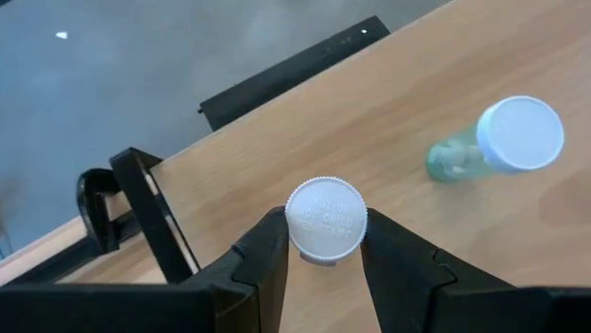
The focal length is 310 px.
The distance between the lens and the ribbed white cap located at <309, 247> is 0.097 m.
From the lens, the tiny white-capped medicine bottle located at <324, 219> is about 0.099 m away.
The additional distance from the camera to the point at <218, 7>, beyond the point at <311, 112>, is 1.067 m.
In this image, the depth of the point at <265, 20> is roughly 1.219 m.
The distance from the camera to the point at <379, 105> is 0.171 m.
